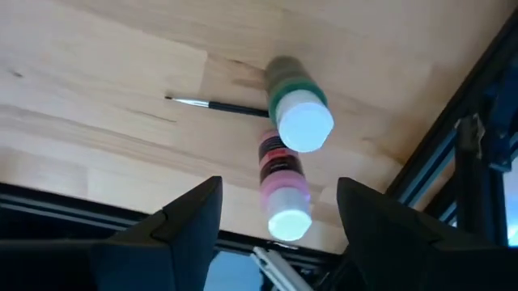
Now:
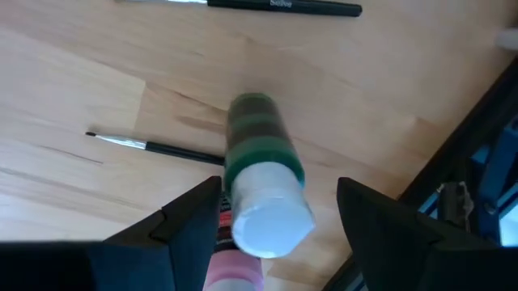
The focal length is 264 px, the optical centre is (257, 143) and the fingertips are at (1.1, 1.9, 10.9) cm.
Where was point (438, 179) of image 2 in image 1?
[455, 117]
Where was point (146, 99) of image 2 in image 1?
[208, 67]
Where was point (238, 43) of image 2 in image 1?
[276, 14]
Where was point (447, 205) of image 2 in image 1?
[463, 137]
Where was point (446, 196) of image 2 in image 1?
[462, 129]
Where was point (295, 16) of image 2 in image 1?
out of view
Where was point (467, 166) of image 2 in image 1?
[479, 101]
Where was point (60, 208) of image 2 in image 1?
[145, 162]
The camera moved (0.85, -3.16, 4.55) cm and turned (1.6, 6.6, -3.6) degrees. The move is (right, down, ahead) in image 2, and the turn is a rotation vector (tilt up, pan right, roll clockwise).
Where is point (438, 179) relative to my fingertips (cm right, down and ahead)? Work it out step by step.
In image 1: (455, 117)
Lens distortion: small
Corrected for the turn = (455, 117) rotated by (-1.6, -6.6, 3.6) degrees = (412, 137)
Shift in y = 137 − 179 = -42 px
Pixels from centre = 137 − 143 = -6 px
Depth = (focal length × move down − pixels from centre × move ahead) ÷ shift = (264 × (-3.16) − (-6) × 4.55) ÷ (-42) = (-834.24 − (-27.3)) ÷ (-42) = -806.94 ÷ (-42) = 19.2 cm
Right of the camera = (x − centre x) × depth ÷ focal length = (438 − 257) × 19.2 ÷ 264 = 13.2 cm
Down from the camera = (y − centre y) × depth ÷ focal length = (179 − 143) × 19.2 ÷ 264 = 2.6 cm
Offset = (right, down, depth) − fingertips = (13.2, 2.6, 19.2) − (1.1, 1.9, 10.9) = (12.1, 0.7, 8.3) cm
Is that point where the fingertips would close? no
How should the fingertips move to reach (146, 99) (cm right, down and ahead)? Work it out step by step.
In image 1: (208, 67)
Lens distortion: small
Corrected for the turn = (208, 67) rotated by (-1.6, -6.6, 3.6) degrees = (181, 69)
Shift in x = 181 − 146 = 35 px
Pixels from centre = 181 − 257 = -76 px
Depth = (focal length × move right − pixels from centre × move ahead) ÷ shift = (264 × 0.85 − (-76) × 4.55) ÷ 35 = (224.4 − (-345.8)) ÷ 35 = 570.2 ÷ 35 = 16.3 cm
Right of the camera ≈ -7.0 cm
Down from the camera ≈ -2.8 cm
Offset = (right, down, depth) − fingertips = (-7.0, -2.8, 16.3) − (1.1, 1.9, 10.9) = (-8.1, -4.7, 5.4) cm
Is that point where the fingertips would close? no
